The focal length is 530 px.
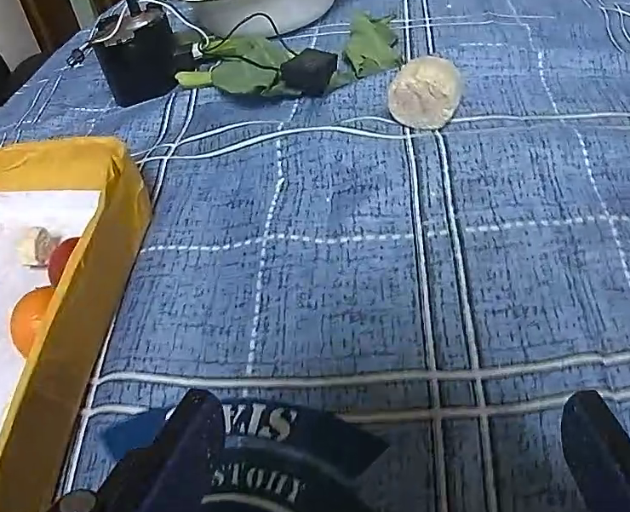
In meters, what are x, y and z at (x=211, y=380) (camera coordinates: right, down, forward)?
(-0.041, 0.047, 0.196)

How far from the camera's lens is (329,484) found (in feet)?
0.53

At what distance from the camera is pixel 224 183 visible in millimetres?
275

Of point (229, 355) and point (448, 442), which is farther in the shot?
point (229, 355)

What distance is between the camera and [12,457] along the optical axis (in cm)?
14.6

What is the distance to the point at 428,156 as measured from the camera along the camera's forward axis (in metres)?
0.25

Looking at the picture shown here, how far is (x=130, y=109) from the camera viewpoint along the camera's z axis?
34.1 cm

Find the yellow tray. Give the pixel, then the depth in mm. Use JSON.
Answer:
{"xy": [76, 310], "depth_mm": 192}

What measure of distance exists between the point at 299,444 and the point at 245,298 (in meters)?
0.07

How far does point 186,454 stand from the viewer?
9.2 centimetres

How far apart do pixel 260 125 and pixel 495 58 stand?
0.15 meters

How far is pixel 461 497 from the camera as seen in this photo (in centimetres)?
14.8

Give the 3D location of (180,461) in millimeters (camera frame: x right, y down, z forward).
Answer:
(-26, 37, 89)

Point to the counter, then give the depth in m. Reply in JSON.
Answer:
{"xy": [527, 37], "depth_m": 0.321}

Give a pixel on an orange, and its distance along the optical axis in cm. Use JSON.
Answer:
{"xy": [31, 319], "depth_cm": 19.0}

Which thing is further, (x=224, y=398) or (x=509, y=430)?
(x=224, y=398)

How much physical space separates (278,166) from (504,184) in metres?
0.11

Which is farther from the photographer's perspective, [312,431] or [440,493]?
[312,431]

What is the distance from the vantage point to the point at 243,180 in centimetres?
27.4
